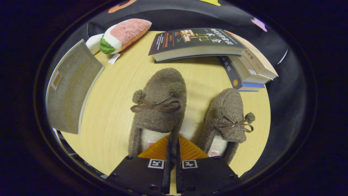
Of the light wooden table seen at x=114, y=114 and point x=165, y=56, the more distant from the viewpoint is point x=165, y=56.
The range from the camera to point x=212, y=115 is fourteen centimetres.
The distance between the lens and point x=143, y=56 is twenty-four centimetres.
The camera sees point x=234, y=117 at a depth of twelve centimetres.
The distance between the lens and point x=204, y=77 is twenty-three centimetres.
The distance from the camera to point x=212, y=83 is twenty-two centimetres.
Point x=197, y=118 is at a depth of eighteen centimetres.
